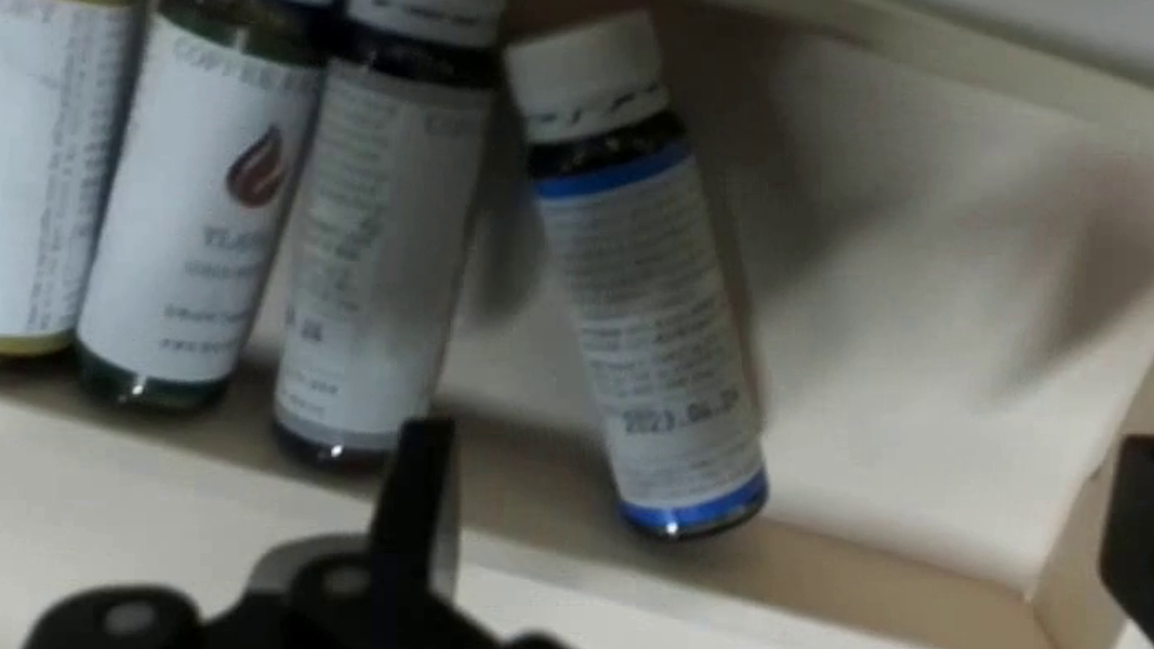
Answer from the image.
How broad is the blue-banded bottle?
Around 0.025 metres across.

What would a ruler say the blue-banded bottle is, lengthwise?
0.076 metres.

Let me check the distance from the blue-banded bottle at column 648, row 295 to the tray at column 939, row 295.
approx 0.053 metres

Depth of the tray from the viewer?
That's 0.194 metres.

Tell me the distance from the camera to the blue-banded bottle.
The depth is 0.172 metres.

